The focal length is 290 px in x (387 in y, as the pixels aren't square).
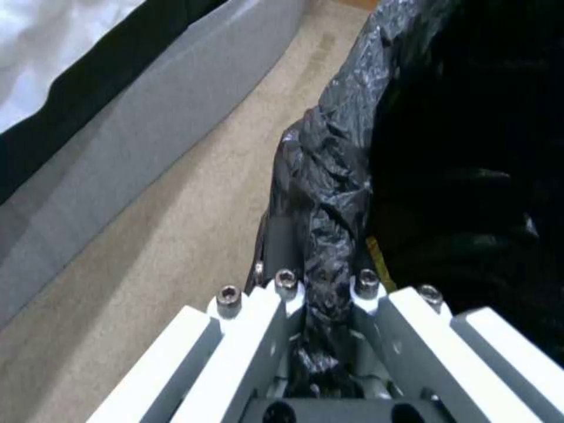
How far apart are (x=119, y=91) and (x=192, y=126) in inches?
7.44

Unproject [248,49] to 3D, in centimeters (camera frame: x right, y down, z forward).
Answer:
(-8.4, -30.3, 71.2)

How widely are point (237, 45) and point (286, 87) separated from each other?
182 mm

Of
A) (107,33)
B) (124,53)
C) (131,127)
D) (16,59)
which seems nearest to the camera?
(16,59)

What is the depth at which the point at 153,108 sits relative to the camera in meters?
0.541

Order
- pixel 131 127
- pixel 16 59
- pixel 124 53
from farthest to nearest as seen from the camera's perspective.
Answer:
pixel 131 127 → pixel 124 53 → pixel 16 59

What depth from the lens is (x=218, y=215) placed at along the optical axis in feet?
1.920

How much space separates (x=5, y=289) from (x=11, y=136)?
23.2 cm

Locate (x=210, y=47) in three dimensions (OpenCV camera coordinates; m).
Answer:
(-0.153, -0.259, 0.605)

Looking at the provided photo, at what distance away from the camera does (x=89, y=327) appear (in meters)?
0.464

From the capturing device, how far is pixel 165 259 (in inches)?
20.89

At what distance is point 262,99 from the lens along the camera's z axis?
77.8cm

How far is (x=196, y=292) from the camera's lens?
50.2 centimetres

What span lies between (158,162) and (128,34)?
211 millimetres

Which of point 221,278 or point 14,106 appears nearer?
point 14,106

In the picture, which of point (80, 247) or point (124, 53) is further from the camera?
point (80, 247)

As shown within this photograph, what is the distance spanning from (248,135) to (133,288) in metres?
0.364

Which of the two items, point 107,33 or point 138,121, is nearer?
point 107,33

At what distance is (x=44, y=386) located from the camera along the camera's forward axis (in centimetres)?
42.0

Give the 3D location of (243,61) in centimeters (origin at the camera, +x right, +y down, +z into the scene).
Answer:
(-9.7, -27.8, 71.2)

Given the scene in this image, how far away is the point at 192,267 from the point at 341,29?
2.635ft

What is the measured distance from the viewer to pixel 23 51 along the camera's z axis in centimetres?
27.7

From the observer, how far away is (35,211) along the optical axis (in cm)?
42.6
